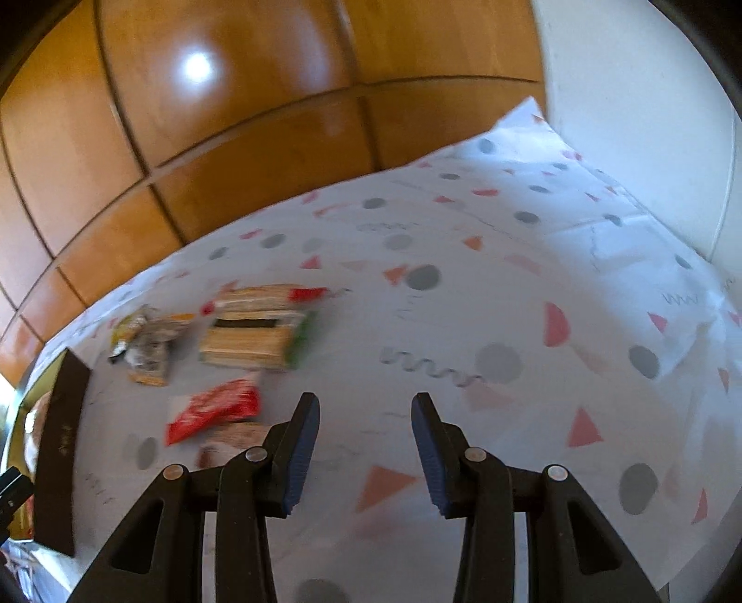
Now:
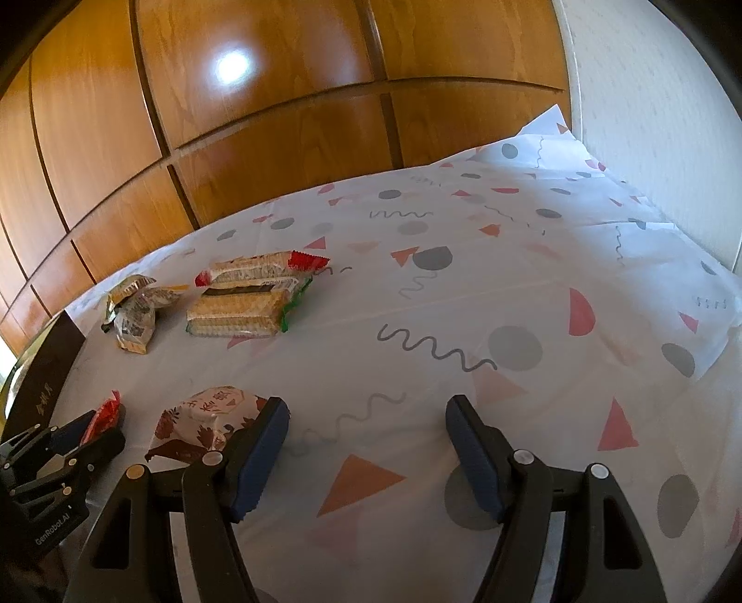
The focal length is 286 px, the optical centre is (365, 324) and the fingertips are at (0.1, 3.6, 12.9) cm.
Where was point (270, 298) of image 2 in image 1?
[278, 335]
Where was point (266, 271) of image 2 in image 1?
[269, 303]
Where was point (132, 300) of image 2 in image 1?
[142, 336]
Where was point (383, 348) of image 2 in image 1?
[387, 370]
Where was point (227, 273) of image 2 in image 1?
[231, 304]
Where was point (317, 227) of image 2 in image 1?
[308, 243]
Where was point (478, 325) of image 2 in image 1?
[467, 344]
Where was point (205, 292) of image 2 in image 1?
[213, 324]
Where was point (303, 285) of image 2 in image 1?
[306, 317]
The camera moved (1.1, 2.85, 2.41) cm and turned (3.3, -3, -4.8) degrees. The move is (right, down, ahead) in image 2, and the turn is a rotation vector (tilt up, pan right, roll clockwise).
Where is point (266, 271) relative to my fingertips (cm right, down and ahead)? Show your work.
In image 1: (269, 303)
Lens distortion: small
Corrected for the turn = (269, 303) rotated by (-3.3, 3, 4.8) degrees = (287, 313)
Disparity in y = 313 - 271 = 42 px
Pixels from centre = 313 - 324 = -11 px
Depth = (focal length * move down - pixels from centre * move ahead) / disparity = (286 * 2.85 - (-11) * 2.41) / 42 = (815.1 - (-26.51)) / 42 = 841.61 / 42 = 20.0 cm
Right of the camera ~ -7.3 cm
Down from the camera ~ -4.0 cm
From the fingertips = (right, down, depth) - fingertips = (-7.3, -4.0, 20.0) - (0.1, 3.6, 12.9) = (-7.4, -7.6, 7.1) cm
Is that point where the fingertips would close? no
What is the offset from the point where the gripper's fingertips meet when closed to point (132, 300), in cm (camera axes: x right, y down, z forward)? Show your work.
In image 1: (142, 336)
Lens distortion: too large to triangulate
Depth ~ 20.1 cm
Right of the camera ~ -21.7 cm
Down from the camera ~ -2.2 cm
From the fingertips = (right, down, depth) - fingertips = (-21.7, -2.2, 20.1) - (0.1, 3.6, 12.9) = (-21.8, -5.8, 7.2) cm
Is that point where the fingertips would close? no
